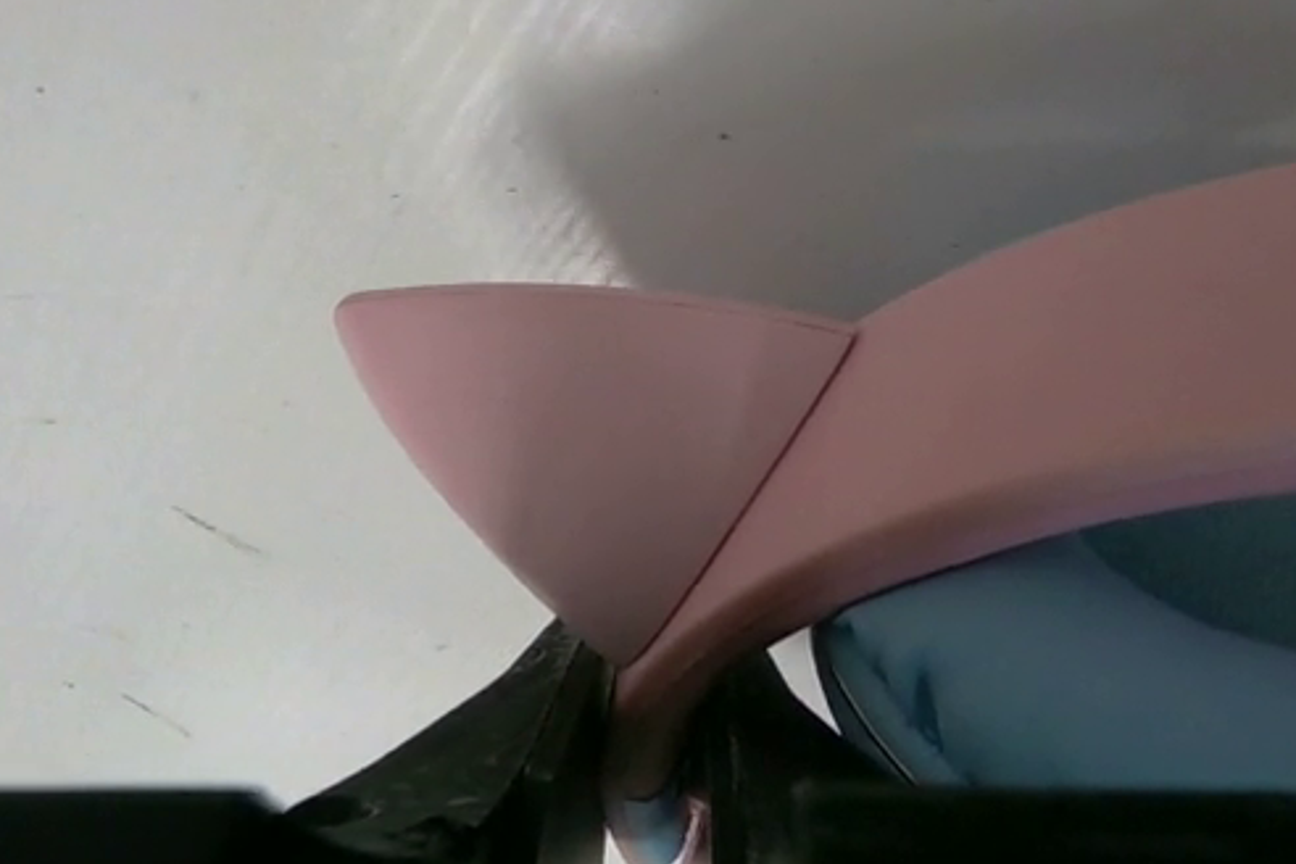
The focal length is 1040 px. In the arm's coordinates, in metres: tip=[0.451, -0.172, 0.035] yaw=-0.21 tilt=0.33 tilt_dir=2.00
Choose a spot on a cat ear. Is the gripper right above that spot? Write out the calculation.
Cat ear: pixel (583, 435)
Going straight down, the gripper lands at: (690, 537)
Error right in the picture ≈ -0.001 m
Error up in the picture ≈ 0.047 m
Picture right, in the arm's axes = (cos(yaw), sin(yaw)) = (cos(-0.21), sin(-0.21)) = (0.978, -0.208)
Picture up, in the arm's axes = (-sin(yaw), cos(yaw)) = (0.208, 0.978)
Move = error right × picture right + error up × picture up = -0.001 × (0.978, -0.208) + 0.047 × (0.208, 0.978) = (0.009, 0.046) m
Goal = tip + move = (0.451, -0.172) + (0.009, 0.046) = (0.460, -0.126) m
Distance to move = √(0.009² + 0.046²) = 0.047 m
Lined up (within 0.02 m)? 0.047 ≥ 0.02, so no
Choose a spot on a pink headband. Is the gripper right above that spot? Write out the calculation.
Pink headband: pixel (1123, 396)
Going straight down, the gripper lands at: (690, 537)
Error right in the picture ≈ 0.046 m
Error up in the picture ≈ 0.064 m
Picture right, in the arm's axes = (cos(yaw), sin(yaw)) = (cos(-0.21), sin(-0.21)) = (0.978, -0.208)
Picture up, in the arm's axes = (-sin(yaw), cos(yaw)) = (0.208, 0.978)
Move = error right × picture right + error up × picture up = 0.046 × (0.978, -0.208) + 0.064 × (0.208, 0.978) = (0.058, 0.053) m
Goal = tip + move = (0.451, -0.172) + (0.058, 0.053) = (0.509, -0.119) m
Distance to move = √(0.058² + 0.053²) = 0.079 m
Lined up (within 0.02 m)? 0.079 ≥ 0.02, so no
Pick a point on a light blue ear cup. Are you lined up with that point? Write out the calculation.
Light blue ear cup: pixel (1228, 659)
Going straight down, the gripper lands at: (690, 537)
Error right in the picture ≈ 0.064 m
Error up in the picture ≈ 0.033 m, ignoring height (the point only appears below the landing spot because of the viewpoint)
Picture right, in the arm's axes = (cos(yaw), sin(yaw)) = (cos(-0.21), sin(-0.21)) = (0.978, -0.208)
Picture up, in the arm's axes = (-sin(yaw), cos(yaw)) = (0.208, 0.978)
Move = error right × picture right + error up × picture up = 0.064 × (0.978, -0.208) + 0.033 × (0.208, 0.978) = (0.069, 0.019) m
Goal = tip + move = (0.451, -0.172) + (0.069, 0.019) = (0.520, -0.153) m
Distance to move = √(0.069² + 0.019²) = 0.072 m
Lined up (within 0.02 m)? 0.072 ≥ 0.02, so no
